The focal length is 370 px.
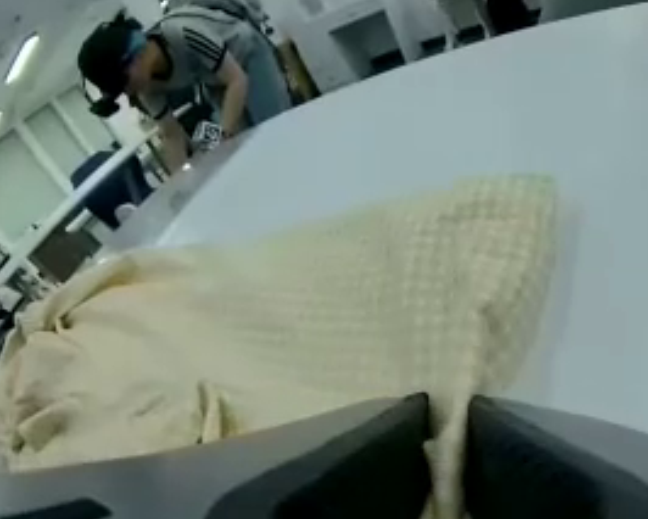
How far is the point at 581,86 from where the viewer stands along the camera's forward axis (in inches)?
8.09

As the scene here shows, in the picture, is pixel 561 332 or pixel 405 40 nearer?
pixel 561 332

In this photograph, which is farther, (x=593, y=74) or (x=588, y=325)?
(x=593, y=74)

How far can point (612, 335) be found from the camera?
0.329ft

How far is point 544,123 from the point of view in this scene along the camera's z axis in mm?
200

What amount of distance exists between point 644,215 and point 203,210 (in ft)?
1.327

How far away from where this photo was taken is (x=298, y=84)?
3.619m

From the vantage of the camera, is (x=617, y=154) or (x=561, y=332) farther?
(x=617, y=154)

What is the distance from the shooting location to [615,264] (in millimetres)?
114

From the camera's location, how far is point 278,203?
0.323 metres

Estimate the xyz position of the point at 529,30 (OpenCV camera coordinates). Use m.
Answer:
(0.224, -0.272, 0.333)

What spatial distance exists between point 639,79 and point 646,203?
137 millimetres

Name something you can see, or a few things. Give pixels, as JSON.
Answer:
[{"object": "pants", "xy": [283, 315]}]

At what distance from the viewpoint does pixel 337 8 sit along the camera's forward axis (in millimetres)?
3193

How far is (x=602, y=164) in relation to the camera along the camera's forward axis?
0.149 meters

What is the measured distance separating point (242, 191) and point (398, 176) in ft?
0.657

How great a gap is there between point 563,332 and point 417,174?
154 millimetres

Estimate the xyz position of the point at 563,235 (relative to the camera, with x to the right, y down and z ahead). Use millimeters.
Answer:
(105, -9, 140)
